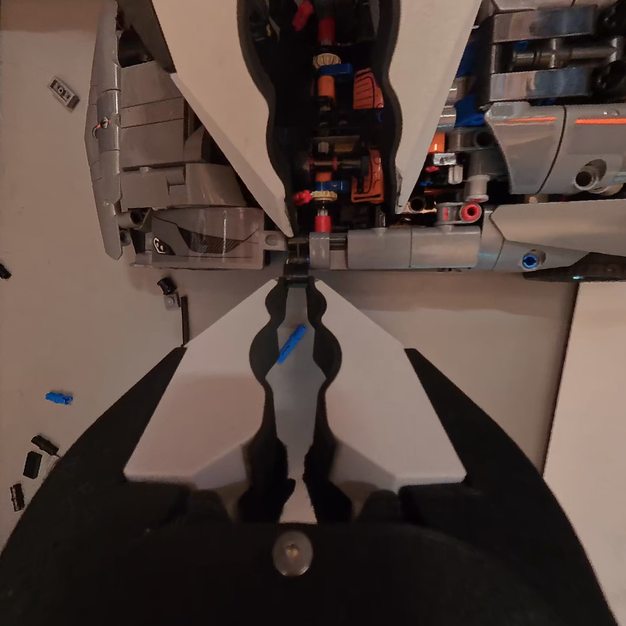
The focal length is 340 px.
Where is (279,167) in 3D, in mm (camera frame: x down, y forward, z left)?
(-47, 111, 11)

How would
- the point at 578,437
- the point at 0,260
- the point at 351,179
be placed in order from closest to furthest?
1. the point at 351,179
2. the point at 578,437
3. the point at 0,260

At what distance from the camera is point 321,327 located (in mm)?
104

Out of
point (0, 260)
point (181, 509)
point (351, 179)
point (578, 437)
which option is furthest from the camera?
point (0, 260)

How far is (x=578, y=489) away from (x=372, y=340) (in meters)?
0.163

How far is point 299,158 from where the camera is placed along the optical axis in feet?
0.465

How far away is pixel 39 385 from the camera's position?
0.681 feet

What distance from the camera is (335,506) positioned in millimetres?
193

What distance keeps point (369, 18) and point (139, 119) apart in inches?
3.88

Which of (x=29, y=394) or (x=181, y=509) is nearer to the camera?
(x=181, y=509)

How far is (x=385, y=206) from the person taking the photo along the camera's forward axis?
14.1cm

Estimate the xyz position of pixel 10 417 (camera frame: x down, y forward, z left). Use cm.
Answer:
(6.7, 21.1, 19.4)

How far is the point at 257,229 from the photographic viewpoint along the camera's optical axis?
13.6 centimetres

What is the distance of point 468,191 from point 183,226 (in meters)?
0.110

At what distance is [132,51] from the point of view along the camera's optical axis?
0.438ft

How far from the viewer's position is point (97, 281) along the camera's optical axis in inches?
7.82

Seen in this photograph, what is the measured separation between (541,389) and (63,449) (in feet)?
0.917

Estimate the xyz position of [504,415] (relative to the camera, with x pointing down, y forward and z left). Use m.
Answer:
(0.053, 0.183, -0.099)

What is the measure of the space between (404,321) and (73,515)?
159 millimetres

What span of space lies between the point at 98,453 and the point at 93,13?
0.240m

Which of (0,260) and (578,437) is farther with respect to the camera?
(0,260)

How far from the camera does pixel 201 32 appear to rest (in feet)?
0.271
